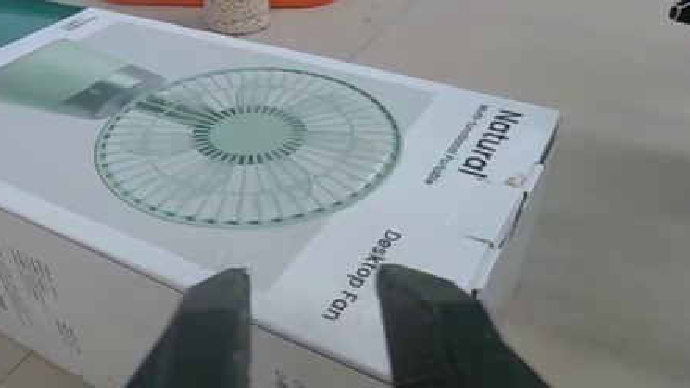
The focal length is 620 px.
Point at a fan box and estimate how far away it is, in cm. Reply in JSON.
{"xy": [115, 157], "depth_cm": 21.7}
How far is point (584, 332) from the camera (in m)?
0.262
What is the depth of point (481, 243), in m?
0.177
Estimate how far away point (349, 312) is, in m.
0.159
